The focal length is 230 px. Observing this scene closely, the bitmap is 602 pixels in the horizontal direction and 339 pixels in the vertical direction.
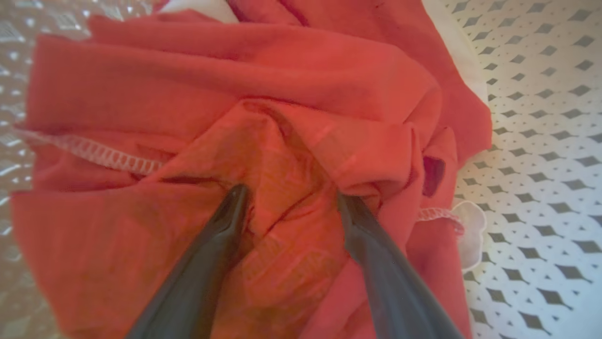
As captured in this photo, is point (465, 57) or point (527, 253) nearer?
point (527, 253)

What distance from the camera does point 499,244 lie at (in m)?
0.119

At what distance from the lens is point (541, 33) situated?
0.357 feet

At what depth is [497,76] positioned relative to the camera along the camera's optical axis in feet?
0.458

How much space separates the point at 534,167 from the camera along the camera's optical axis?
0.400 feet

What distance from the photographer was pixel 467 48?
14.2 centimetres

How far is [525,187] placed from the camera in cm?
12.2

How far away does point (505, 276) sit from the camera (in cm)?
11.0

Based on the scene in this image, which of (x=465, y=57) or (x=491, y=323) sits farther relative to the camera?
(x=465, y=57)

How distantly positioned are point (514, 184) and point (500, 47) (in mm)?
80

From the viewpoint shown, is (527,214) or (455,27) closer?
(527,214)

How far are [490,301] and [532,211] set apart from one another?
0.167 feet

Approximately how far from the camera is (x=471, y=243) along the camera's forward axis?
130 mm

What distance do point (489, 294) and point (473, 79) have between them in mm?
127

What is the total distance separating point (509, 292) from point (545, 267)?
20 mm

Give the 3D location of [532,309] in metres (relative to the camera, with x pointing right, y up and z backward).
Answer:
(0.103, -0.064, -0.094)

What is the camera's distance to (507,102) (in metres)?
0.140

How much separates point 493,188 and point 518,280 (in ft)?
0.174

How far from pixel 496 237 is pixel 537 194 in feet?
0.099

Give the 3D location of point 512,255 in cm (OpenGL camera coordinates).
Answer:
(10.8, -4.7, -11.2)

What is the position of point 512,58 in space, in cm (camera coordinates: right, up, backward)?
(12.3, 6.1, -12.7)
